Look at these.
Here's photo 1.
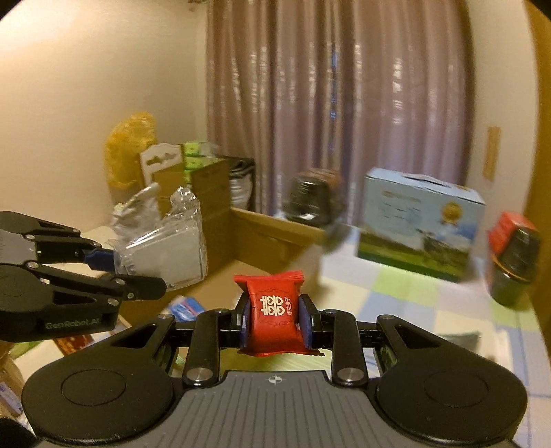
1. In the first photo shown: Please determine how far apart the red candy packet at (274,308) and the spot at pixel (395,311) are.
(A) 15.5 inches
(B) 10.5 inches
A
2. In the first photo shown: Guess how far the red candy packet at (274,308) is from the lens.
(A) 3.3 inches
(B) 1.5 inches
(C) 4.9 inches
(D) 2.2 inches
C
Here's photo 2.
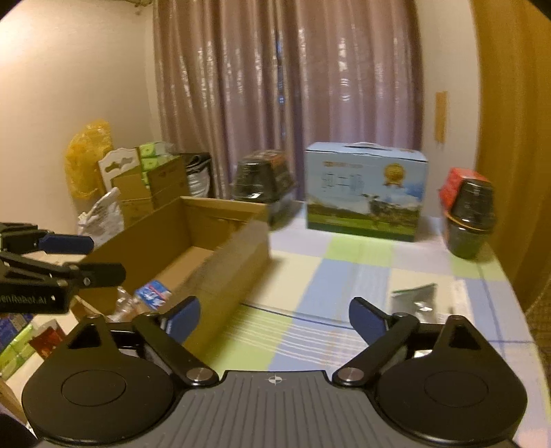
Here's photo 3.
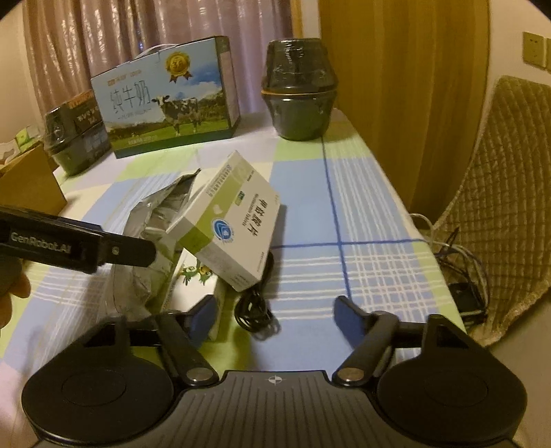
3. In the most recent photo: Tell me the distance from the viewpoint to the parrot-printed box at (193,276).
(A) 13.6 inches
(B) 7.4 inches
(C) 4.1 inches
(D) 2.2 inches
B
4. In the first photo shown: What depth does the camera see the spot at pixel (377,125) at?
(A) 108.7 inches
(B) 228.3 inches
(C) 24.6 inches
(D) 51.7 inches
D
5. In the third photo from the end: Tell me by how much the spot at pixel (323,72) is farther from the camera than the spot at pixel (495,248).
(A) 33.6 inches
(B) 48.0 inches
A
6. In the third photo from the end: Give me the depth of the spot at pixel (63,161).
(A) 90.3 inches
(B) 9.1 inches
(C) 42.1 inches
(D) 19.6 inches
C
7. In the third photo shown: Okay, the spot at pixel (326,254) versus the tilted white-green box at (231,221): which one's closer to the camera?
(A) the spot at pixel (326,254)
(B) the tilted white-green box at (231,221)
B
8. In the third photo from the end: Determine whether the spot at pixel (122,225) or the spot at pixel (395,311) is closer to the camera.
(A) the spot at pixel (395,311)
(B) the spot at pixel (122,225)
A
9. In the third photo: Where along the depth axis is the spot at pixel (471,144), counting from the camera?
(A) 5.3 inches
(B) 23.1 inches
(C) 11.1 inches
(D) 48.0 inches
B
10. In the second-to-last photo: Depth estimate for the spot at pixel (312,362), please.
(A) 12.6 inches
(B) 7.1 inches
A
